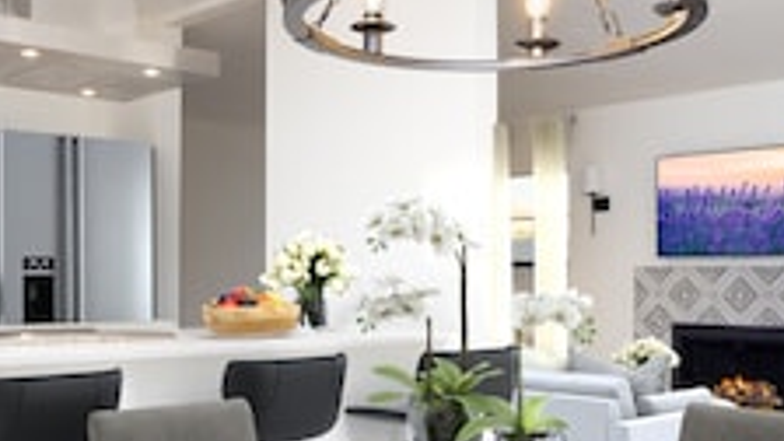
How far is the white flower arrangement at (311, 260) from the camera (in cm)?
377.5
